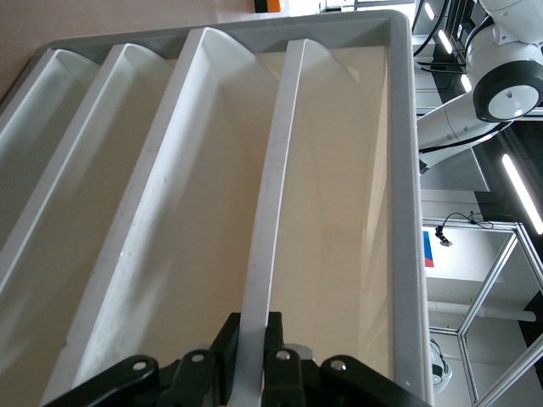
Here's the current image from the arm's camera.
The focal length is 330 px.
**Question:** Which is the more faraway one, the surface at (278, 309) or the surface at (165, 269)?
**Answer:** The surface at (278, 309).

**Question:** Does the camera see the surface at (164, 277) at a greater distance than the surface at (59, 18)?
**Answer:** Nope.

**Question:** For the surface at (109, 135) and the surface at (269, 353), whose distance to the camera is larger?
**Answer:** The surface at (109, 135).

